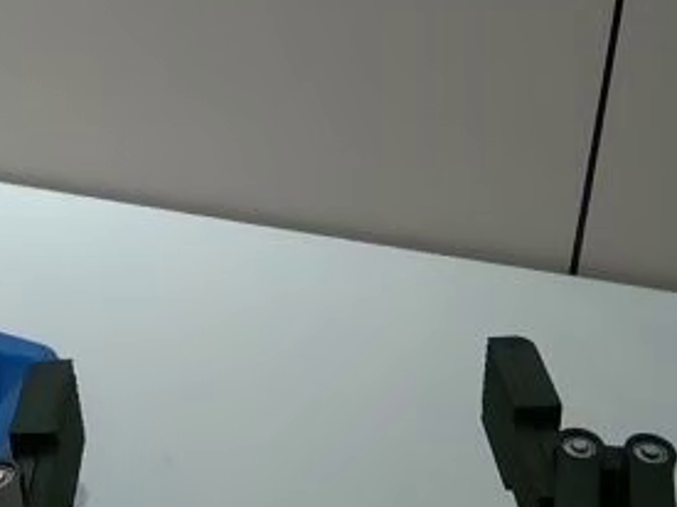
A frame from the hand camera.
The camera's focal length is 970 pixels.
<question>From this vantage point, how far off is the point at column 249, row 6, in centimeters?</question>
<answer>About 57.1 cm from the camera.</answer>
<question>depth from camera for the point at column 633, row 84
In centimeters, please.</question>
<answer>The depth is 54.8 cm.</answer>
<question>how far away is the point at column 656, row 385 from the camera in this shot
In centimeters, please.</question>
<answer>It's roughly 51.3 cm from the lens.</answer>
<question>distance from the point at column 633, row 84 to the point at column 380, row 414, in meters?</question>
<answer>Close to 0.235 m.</answer>
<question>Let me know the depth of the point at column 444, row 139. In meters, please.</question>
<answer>The point at column 444, row 139 sits about 0.588 m away.</answer>
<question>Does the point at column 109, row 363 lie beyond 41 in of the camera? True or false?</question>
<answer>false</answer>
